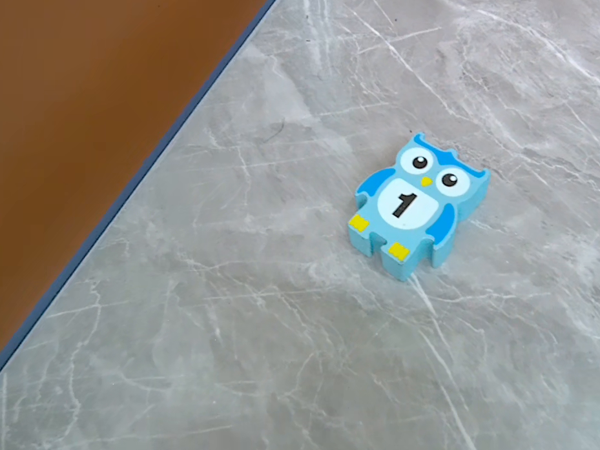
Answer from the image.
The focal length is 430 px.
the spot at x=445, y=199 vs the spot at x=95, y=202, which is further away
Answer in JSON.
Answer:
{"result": "spot at x=95, y=202"}
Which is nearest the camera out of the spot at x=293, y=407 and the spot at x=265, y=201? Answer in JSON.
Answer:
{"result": "spot at x=293, y=407"}
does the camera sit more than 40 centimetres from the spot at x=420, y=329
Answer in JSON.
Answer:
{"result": false}
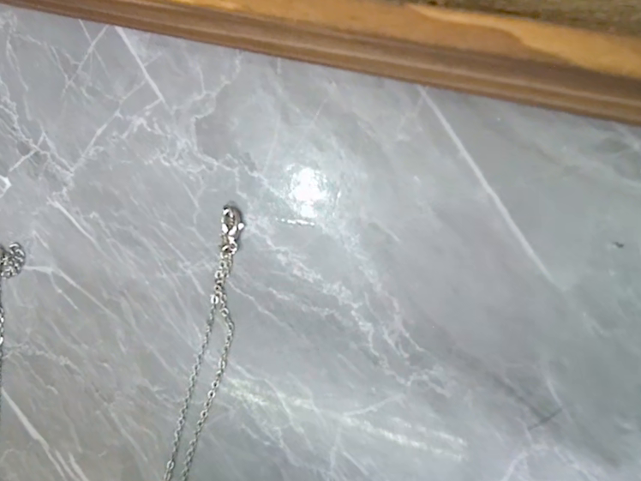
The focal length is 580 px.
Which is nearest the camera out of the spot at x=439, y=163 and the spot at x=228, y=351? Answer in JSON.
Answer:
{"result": "spot at x=439, y=163"}
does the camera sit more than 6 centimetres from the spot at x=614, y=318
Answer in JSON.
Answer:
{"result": true}
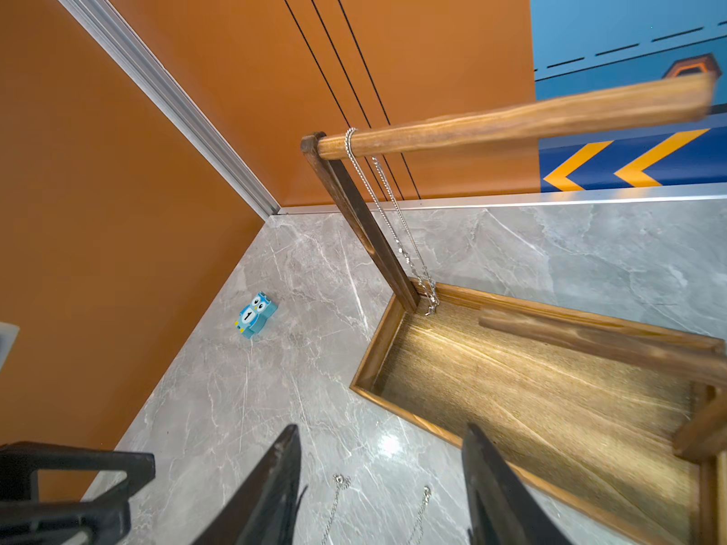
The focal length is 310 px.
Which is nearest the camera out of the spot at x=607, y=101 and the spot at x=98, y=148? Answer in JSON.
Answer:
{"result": "spot at x=607, y=101"}
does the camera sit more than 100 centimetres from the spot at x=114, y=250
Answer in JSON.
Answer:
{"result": false}
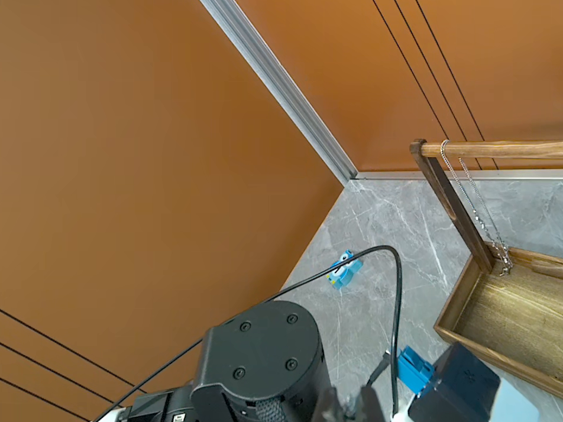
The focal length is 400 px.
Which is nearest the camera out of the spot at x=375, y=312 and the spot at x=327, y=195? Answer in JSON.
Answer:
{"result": "spot at x=375, y=312"}
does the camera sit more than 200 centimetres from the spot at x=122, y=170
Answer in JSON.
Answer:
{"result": false}
